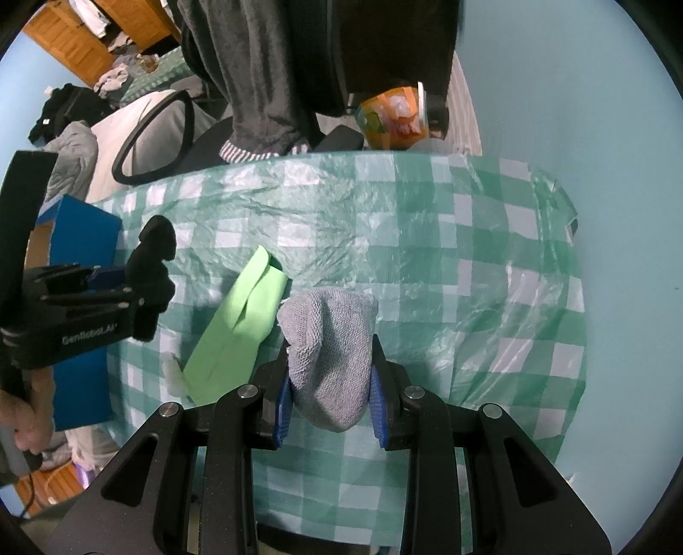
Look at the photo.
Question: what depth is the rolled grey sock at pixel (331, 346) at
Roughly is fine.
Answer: 10 centimetres

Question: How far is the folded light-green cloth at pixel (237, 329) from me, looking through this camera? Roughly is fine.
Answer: 21 centimetres

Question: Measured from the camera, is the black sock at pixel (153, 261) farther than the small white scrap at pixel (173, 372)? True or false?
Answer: False

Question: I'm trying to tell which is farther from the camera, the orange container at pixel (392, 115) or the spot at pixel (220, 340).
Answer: The orange container at pixel (392, 115)

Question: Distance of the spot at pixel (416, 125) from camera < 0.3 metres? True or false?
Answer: False

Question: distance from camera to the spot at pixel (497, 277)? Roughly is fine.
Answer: 18 centimetres

